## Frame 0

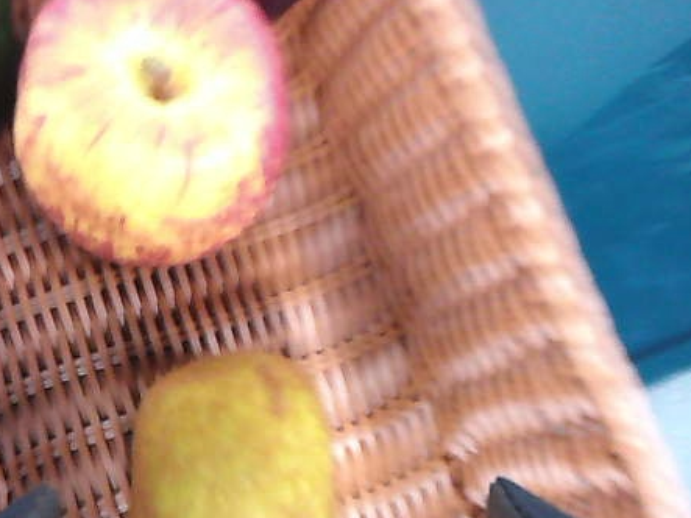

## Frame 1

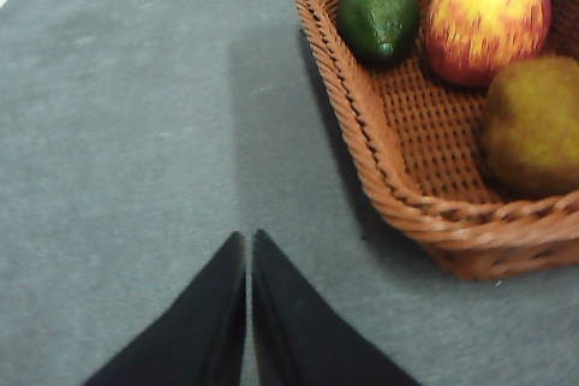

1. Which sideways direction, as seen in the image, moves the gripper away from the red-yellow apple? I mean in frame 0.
right
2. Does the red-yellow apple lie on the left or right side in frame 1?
right
